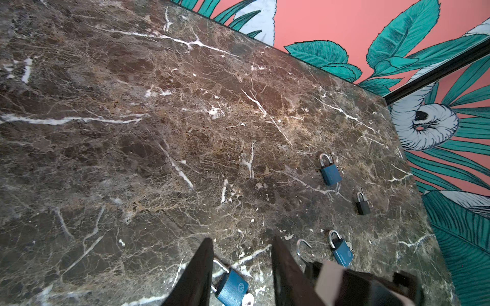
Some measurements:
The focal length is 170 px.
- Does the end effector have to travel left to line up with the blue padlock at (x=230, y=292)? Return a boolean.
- True
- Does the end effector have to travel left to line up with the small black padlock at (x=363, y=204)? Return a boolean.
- False
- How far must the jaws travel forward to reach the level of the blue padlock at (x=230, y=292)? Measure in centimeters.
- 6.7cm.
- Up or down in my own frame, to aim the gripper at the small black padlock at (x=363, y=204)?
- Down.
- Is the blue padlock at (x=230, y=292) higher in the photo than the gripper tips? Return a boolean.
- False.
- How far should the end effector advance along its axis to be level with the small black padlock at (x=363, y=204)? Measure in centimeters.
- 24.9cm.
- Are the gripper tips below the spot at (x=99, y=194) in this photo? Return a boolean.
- True.
